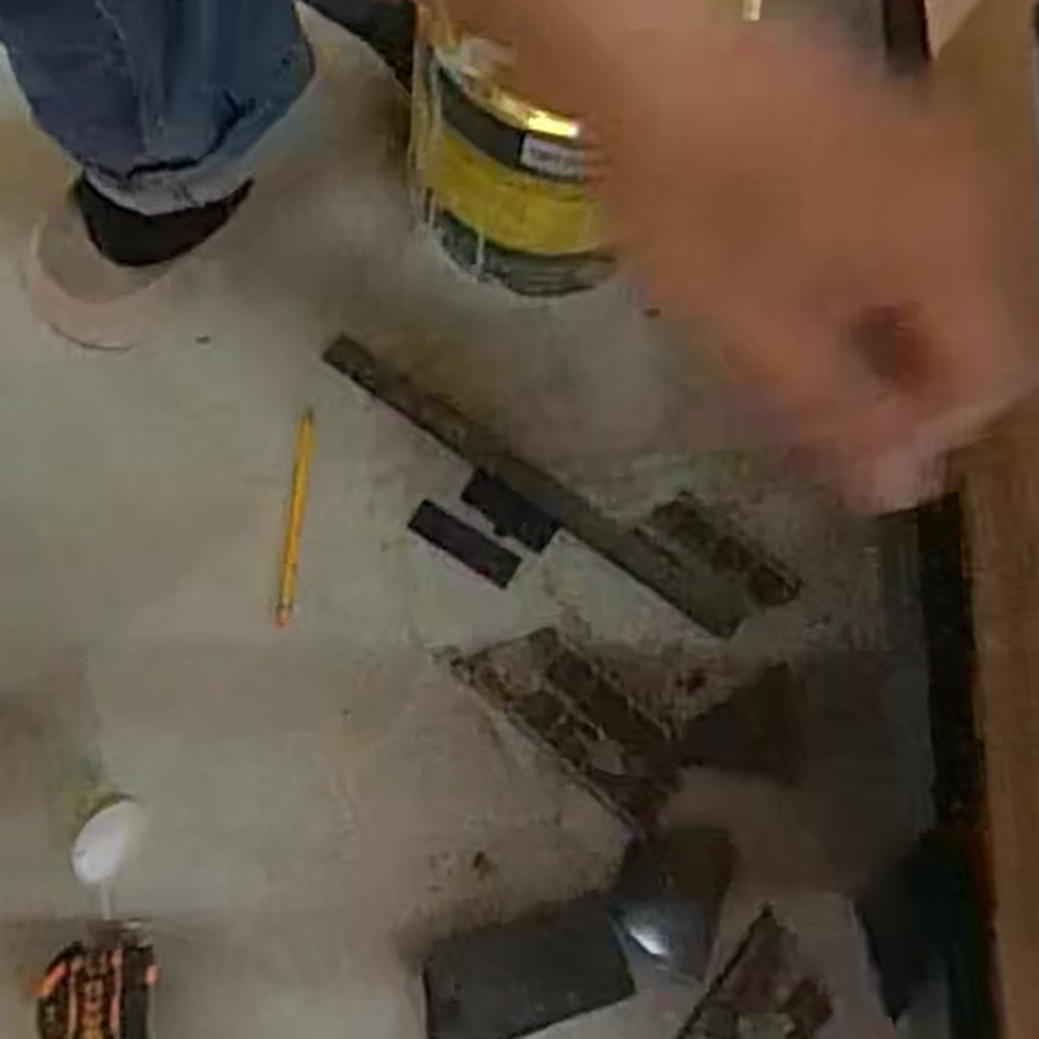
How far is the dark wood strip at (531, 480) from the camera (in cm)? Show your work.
Opposite edges: (332, 340), (741, 625)
Actual size parallel to the image plane ~ 29.6 cm
Apparent size = sqrt((741 - 332)**2 + (625 - 340)**2) = 499 px
Focal length ~ 1290 px
Distance = focal length * actual size / apparent size = 1290 * 29.6 / 499 = 76.5 cm
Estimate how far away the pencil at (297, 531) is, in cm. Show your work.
Opposite edges: (307, 408), (281, 628)
Actual size parallel to the image plane ~ 13.1 cm
Apparent size = sqrt((307 - 281)**2 + (628 - 408)**2) = 222 px
Distance = focal length * actual size / apparent size = 1290 * 13.1 / 222 = 76.1 cm
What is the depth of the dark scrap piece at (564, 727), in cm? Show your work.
Opposite edges: (456, 653), (654, 823)
Actual size parallel to the image plane ~ 15.1 cm
Apparent size = sqrt((654 - 456)**2 + (823 - 653)**2) = 261 px
Distance = focal length * actual size / apparent size = 1290 * 15.1 / 261 = 74.6 cm
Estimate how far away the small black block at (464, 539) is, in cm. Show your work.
Opposite edges: (414, 510), (516, 576)
Actual size parallel to the image plane ~ 7.1 cm
Apparent size = sqrt((516 - 414)**2 + (576 - 510)**2) = 121 px
Distance = focal length * actual size / apparent size = 1290 * 7.1 / 121 = 75.7 cm
